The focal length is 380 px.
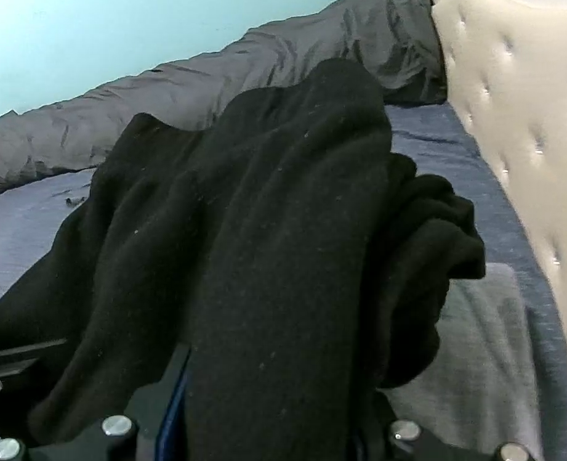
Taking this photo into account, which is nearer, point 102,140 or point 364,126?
point 364,126

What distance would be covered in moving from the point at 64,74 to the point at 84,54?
13.0cm

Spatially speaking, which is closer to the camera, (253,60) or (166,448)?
(166,448)

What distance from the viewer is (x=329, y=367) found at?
81 millimetres

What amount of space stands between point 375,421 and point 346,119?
0.308ft

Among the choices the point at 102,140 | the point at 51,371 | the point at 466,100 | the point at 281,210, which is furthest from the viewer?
the point at 102,140

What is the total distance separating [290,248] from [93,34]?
144.4 cm

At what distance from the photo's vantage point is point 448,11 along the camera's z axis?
2.003 feet

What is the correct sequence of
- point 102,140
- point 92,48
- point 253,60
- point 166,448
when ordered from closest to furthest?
point 166,448, point 253,60, point 102,140, point 92,48

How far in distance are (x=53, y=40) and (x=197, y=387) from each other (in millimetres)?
1567

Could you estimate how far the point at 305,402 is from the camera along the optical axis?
0.251 ft

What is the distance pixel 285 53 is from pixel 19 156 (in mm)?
963

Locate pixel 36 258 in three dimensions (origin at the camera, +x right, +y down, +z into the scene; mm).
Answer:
(-546, 53, 709)

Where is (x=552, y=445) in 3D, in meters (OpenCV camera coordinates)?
(0.269, 0.201, 0.254)

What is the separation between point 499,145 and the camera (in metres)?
0.52

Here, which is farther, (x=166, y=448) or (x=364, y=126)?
(x=364, y=126)

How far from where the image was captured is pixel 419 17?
738 millimetres

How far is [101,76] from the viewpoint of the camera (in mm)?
1231

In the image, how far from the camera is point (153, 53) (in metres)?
1.18

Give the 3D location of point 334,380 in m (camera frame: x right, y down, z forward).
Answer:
(0.012, 0.033, 0.080)

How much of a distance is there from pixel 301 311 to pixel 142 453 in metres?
0.05

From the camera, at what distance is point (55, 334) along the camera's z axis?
160 millimetres

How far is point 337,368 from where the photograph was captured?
0.266 feet
